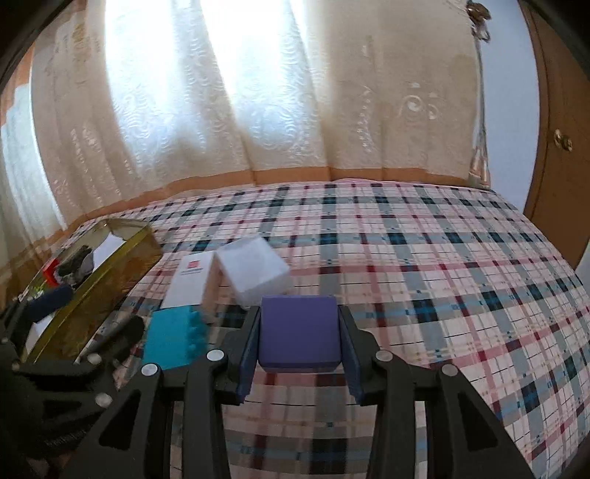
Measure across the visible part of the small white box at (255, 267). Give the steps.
True size ≈ 5.3 cm
Edges: (228, 281), (279, 256)
Size in the image = sqrt((279 - 228)^2 + (281 - 256)^2) = 57 px
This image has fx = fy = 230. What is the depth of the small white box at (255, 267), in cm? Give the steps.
Depth = focal length * true size / size in the image = 230 * 5.3 / 57 = 21.4 cm
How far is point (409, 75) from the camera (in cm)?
25.1
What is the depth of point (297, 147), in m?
0.371
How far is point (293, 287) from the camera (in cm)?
20.7
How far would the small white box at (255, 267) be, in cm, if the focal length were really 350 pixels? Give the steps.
Depth = focal length * true size / size in the image = 350 * 5.3 / 57 = 32.5 cm
